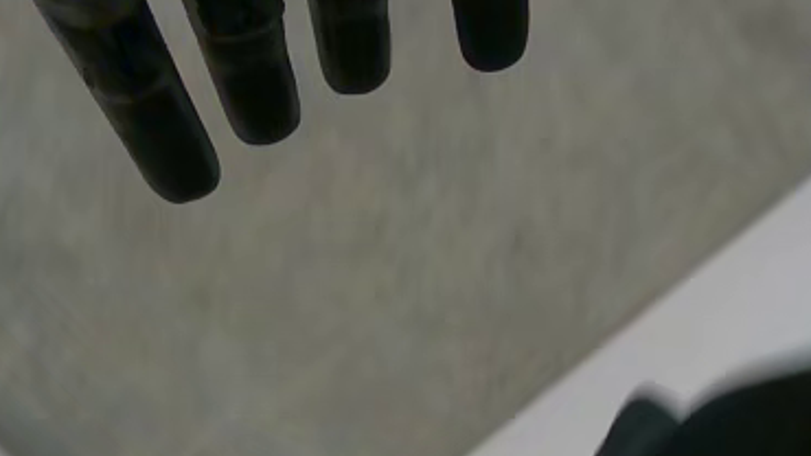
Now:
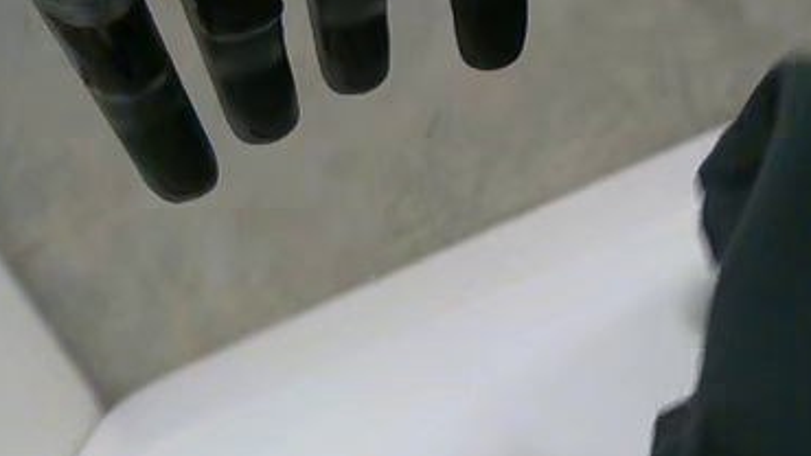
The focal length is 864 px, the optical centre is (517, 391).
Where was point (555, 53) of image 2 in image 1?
[625, 139]
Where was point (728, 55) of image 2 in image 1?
[809, 90]
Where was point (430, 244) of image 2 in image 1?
[541, 380]
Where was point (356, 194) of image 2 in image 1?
[448, 348]
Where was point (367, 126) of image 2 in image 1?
[447, 263]
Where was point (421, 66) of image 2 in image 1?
[487, 193]
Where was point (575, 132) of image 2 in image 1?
[667, 216]
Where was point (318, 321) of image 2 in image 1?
out of view
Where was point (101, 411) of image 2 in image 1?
out of view
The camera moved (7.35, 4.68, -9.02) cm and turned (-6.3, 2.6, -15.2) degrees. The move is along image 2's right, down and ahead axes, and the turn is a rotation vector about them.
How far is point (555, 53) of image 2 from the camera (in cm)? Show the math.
Match in image 1: (625, 139)
Lens distortion: small
Corrected for the turn = (625, 139) rotated by (6.3, -2.6, 15.2) degrees = (666, 69)
Parallax in x = 666 − 555 = 111 px
Pixels from centre = 666 − 517 = 149 px
Depth = (focal length × move right − pixels from centre × move ahead) / parallax = (864 × 7.35 − 149 × (-9.02)) / 111 = (6350.4 − (-1343.98)) / 111 = 7694.38 / 111 = 69.3 cm
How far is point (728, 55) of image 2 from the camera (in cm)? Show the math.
Match in image 1: (809, 90)
Lens distortion: small
Corrected for the turn = (809, 90) rotated by (6.3, -2.6, 15.2) degrees = (860, 72)
Parallax in x = 860 − 728 = 132 px
Pixels from centre = 860 − 517 = 343 px
Depth = (focal length × move right − pixels from centre × move ahead) / parallax = (864 × 7.35 − 343 × (-9.02)) / 132 = (6350.4 − (-3093.86)) / 132 = 9444.26 / 132 = 71.5 cm
